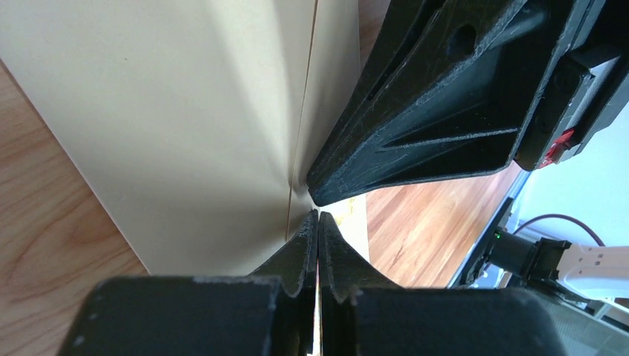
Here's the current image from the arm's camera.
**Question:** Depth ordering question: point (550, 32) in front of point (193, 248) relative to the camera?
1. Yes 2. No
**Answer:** 1

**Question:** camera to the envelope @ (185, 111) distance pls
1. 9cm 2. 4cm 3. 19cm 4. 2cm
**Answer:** 1

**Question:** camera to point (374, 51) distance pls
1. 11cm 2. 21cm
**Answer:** 1

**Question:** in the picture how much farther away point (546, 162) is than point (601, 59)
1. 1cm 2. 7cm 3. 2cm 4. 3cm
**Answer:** 4

